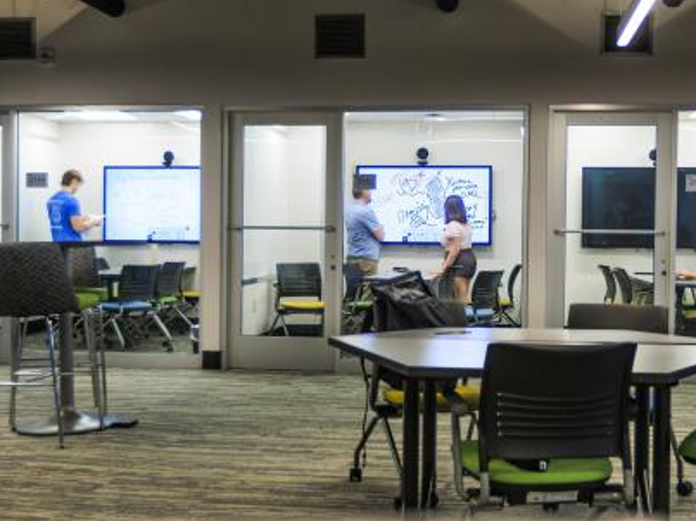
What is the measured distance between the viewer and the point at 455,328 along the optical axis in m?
3.59

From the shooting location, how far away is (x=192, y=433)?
4556 millimetres

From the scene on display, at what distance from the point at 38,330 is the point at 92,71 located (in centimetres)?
324

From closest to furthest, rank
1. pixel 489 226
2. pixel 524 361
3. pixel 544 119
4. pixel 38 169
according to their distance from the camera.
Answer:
pixel 524 361 → pixel 544 119 → pixel 38 169 → pixel 489 226

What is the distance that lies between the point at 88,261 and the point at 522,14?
3.79 m

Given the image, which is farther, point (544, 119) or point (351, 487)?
point (544, 119)

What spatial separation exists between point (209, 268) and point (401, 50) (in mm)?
2406

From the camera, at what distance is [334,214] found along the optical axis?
6499 millimetres

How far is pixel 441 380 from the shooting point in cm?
245

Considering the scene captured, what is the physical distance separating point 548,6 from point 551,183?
1426mm

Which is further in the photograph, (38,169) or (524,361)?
(38,169)

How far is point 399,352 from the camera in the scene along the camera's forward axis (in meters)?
2.73

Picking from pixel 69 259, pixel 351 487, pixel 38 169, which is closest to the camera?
pixel 351 487

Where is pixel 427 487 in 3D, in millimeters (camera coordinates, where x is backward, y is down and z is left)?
(-2865, 852, -299)

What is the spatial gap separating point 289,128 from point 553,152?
222 cm

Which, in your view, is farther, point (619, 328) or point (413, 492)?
point (619, 328)

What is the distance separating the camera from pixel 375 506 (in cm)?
325

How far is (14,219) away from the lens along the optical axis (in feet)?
22.5

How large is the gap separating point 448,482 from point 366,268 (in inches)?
142

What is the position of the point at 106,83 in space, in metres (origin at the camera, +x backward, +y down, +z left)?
(-6.60, -1.49, 2.03)

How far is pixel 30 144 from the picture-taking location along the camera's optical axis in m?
7.39

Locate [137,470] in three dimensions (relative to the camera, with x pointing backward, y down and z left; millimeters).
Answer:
(-3844, 1029, 1028)

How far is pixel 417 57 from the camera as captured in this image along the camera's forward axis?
619 centimetres
